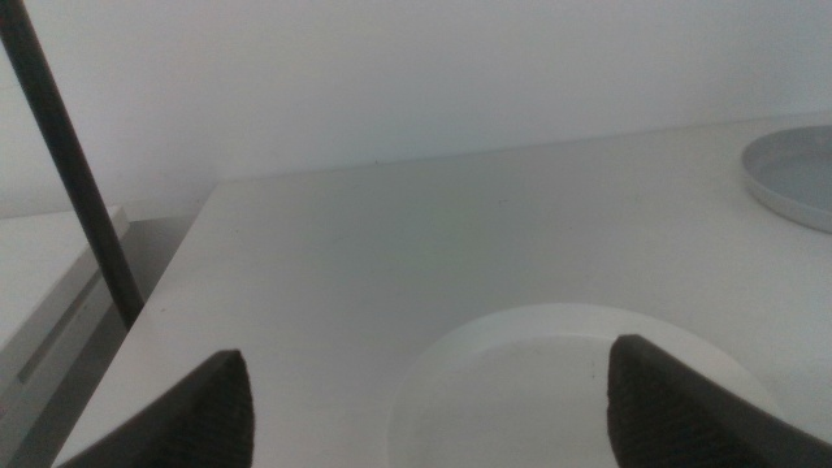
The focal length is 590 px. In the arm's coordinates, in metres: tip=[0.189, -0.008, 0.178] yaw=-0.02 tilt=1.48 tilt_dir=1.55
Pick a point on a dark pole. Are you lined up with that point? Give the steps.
Dark pole: at (21, 44)
Where the gripper would land if lowered vertically: below the picture
Error right in the picture ≈ -0.237 m
Error up in the picture ≈ 0.282 m
Picture right, in the arm's axes = (cos(yaw), sin(yaw)) = (cos(-0.02), sin(-0.02)) = (1.000, -0.020)
Picture up, in the arm's axes = (-sin(yaw), cos(yaw)) = (0.020, 1.000)
Move = error right × picture right + error up × picture up = -0.237 × (1.000, -0.020) + 0.282 × (0.020, 1.000) = (-0.231, 0.287) m
Goal = tip + move = (0.189, -0.008) + (-0.231, 0.287) = (-0.042, 0.279) m
Length of the move = √((-0.231)² + 0.287²) = 0.368 m
Lined up (within 0.02 m)? 0.368 ≥ 0.02, so no
